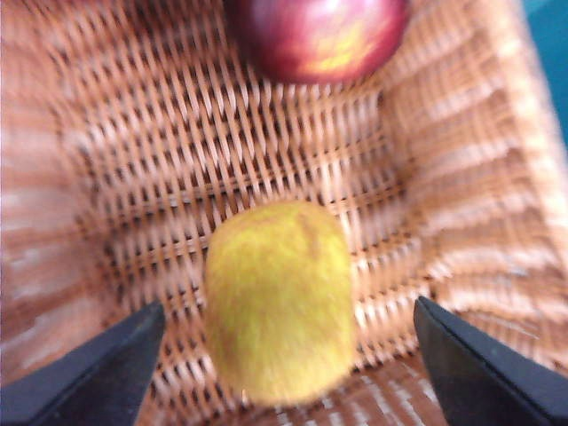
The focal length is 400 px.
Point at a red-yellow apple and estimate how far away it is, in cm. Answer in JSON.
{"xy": [315, 36], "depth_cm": 13.4}
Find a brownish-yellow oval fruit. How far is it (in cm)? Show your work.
Location: (280, 303)
Edge pixels: (271, 202), (285, 405)
Span in pixels = sqrt((285 - 271)**2 + (405 - 202)**2) = 203 px
Actual span ~ 6.6 cm
Distance = focal length * actual span / span in pixels = 400 * 6.6 / 203 = 13.0 cm
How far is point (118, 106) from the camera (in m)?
0.172
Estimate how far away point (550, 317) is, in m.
0.138
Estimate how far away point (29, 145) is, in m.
0.147
